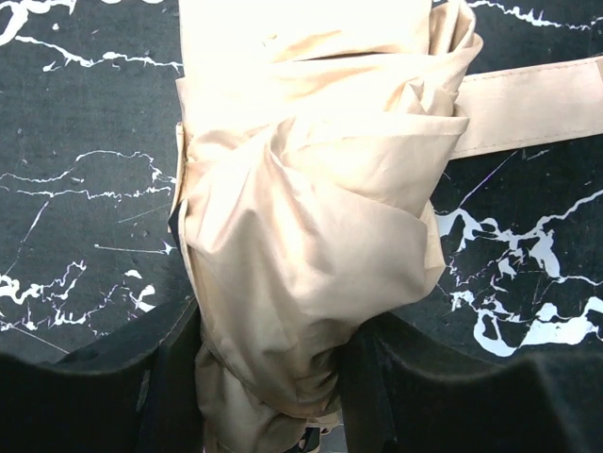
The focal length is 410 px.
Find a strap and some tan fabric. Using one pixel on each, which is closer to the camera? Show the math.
Strap: at (542, 104), depth ≈ 15.7 cm
Tan fabric: at (331, 101), depth ≈ 9.2 cm
Depths: 9.2 < 15.7
Answer: tan fabric
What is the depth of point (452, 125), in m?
0.09
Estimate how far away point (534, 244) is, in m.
0.16
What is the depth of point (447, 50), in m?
0.11
